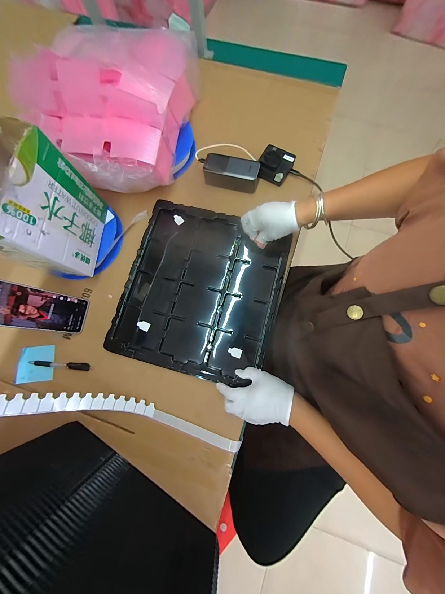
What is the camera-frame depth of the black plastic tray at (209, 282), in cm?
48.1
